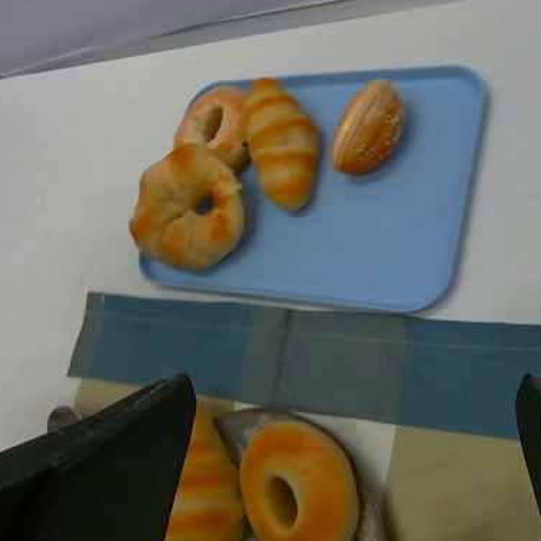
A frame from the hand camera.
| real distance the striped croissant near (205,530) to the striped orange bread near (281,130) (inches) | 12.6 |
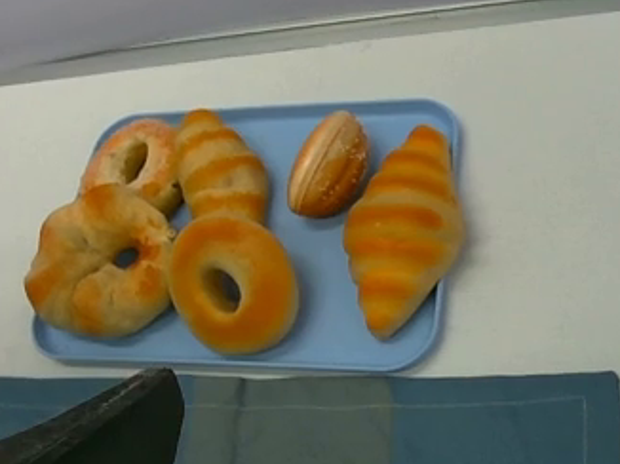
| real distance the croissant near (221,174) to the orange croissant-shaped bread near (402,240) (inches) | 6.1 |
